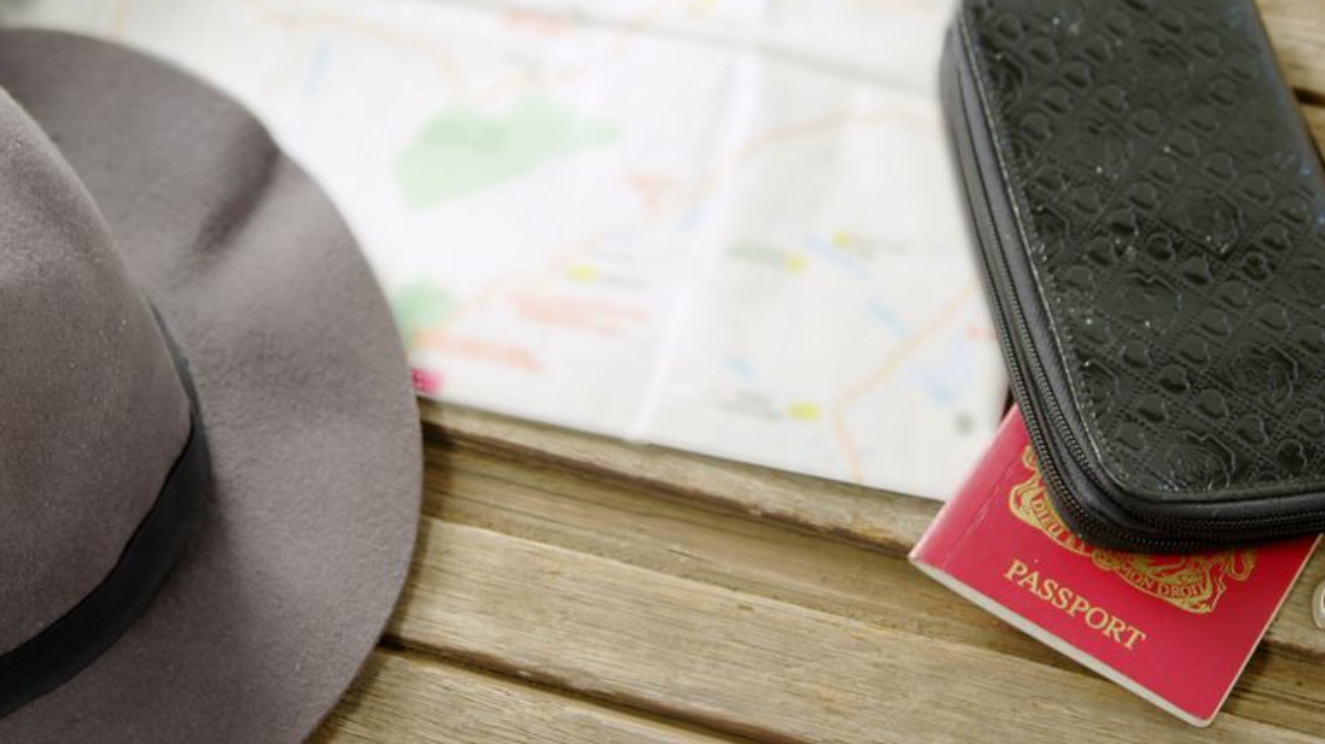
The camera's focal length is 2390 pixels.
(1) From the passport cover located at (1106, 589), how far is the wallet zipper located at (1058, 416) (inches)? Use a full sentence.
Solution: The real-world distance between the passport cover located at (1106, 589) and the wallet zipper located at (1058, 416) is approximately 1.8 inches.
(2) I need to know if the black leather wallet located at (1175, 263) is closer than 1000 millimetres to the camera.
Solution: yes
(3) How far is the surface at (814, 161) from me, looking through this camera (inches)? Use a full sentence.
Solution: The range from the camera to the surface at (814, 161) is 27.8 inches.
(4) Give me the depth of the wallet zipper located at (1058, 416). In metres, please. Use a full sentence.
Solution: The camera sees the wallet zipper located at (1058, 416) at a depth of 0.614 metres.
